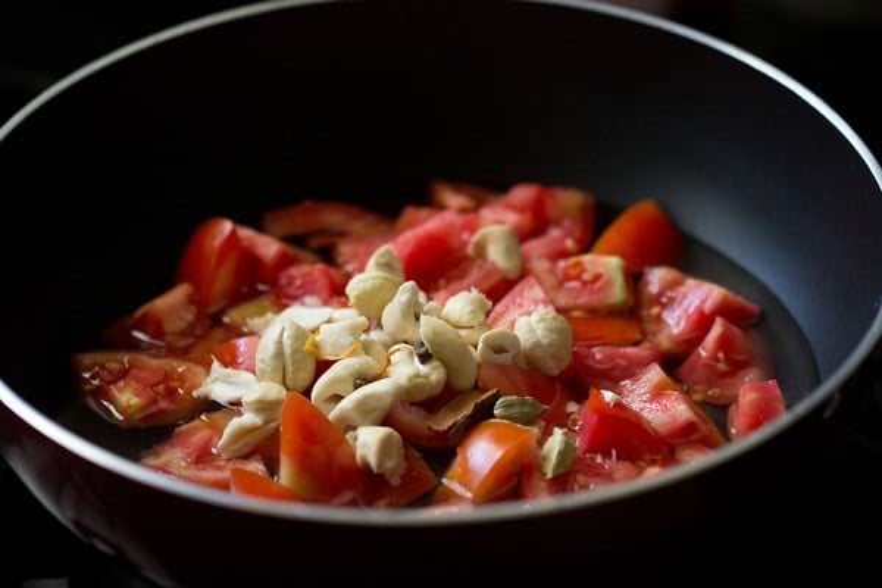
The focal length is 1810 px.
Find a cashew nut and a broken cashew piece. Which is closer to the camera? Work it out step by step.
Cashew nut: at (450, 352), depth ≈ 48.8 cm
Broken cashew piece: at (497, 249), depth ≈ 55.0 cm
Compare the depths: 48.8 < 55.0
Closer to the camera: cashew nut
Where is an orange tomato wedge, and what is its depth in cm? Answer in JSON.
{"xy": [316, 456], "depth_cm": 46.5}
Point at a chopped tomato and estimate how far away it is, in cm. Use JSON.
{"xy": [138, 387], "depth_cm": 51.7}
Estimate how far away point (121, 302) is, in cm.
55.6
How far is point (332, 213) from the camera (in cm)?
58.8
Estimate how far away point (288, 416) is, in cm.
46.7
